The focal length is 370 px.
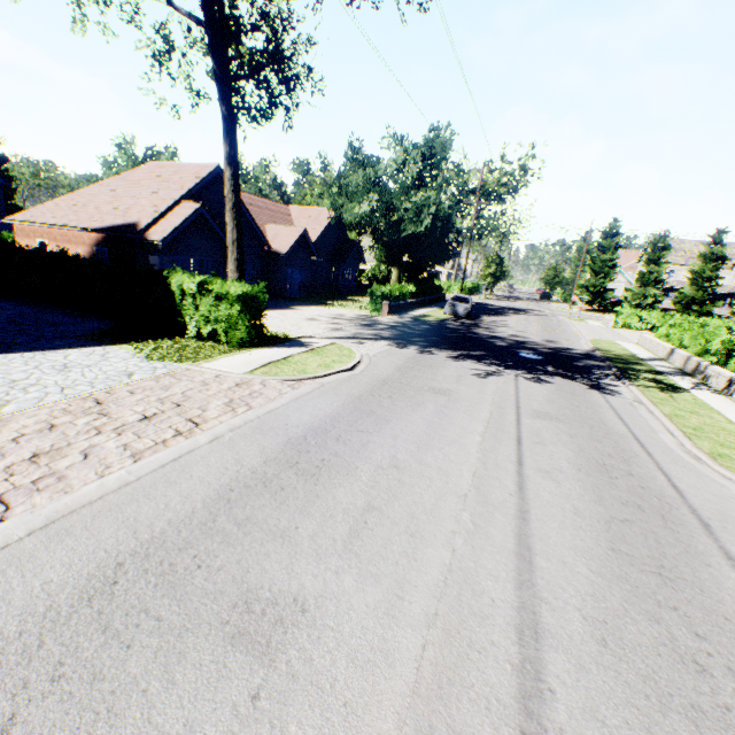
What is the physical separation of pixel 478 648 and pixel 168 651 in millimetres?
2760

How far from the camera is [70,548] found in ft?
13.1

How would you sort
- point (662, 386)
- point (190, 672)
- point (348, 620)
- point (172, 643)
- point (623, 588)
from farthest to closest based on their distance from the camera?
point (662, 386)
point (623, 588)
point (348, 620)
point (172, 643)
point (190, 672)

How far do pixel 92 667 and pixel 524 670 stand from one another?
3.64m

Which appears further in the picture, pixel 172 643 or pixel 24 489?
pixel 24 489

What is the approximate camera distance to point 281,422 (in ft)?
24.7

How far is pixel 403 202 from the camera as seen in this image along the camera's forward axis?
28.5 m

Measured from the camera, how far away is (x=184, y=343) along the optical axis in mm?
12320

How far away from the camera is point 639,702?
314cm

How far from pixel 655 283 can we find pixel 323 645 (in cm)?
5950

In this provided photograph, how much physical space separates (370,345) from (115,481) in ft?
36.8

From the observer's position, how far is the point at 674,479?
7.04m

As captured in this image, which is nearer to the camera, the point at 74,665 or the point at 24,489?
the point at 74,665

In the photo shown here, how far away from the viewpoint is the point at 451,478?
623 centimetres

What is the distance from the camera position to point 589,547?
16.2ft

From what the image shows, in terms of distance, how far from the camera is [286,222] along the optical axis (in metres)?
33.2

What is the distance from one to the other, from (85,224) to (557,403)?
23.6m

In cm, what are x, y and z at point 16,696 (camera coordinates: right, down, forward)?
(-258, 242, 271)

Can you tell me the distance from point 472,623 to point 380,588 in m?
0.97

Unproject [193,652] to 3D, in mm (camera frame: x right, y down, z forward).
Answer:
(-1483, 2433, 3133)

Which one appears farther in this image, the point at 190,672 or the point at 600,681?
the point at 600,681

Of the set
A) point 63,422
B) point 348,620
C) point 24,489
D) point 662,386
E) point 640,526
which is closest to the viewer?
point 348,620

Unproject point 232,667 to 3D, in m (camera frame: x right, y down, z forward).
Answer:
(-1.12, 2.50, 3.06)
